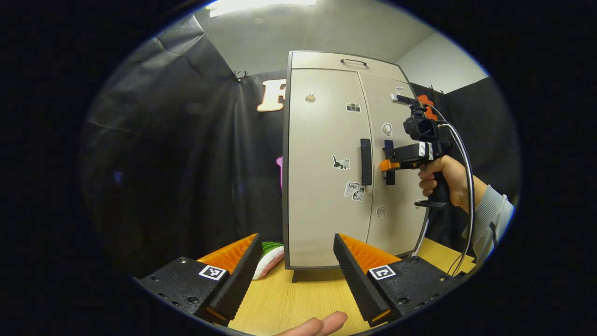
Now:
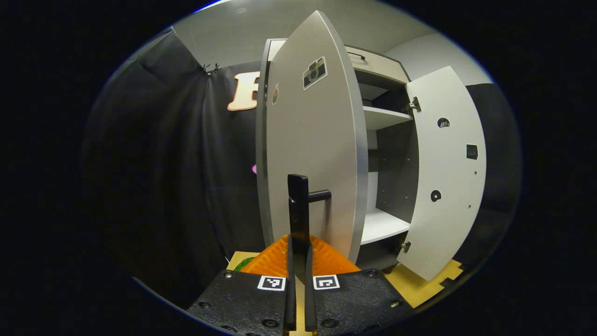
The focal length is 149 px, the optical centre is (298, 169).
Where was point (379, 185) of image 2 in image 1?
hidden
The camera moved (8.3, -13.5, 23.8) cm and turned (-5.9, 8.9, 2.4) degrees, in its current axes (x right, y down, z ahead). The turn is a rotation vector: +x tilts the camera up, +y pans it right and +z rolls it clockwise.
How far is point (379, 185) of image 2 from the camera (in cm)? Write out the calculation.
Same point in image 1: hidden, so can't triangulate
Estimated depth ≈ 45.8 cm
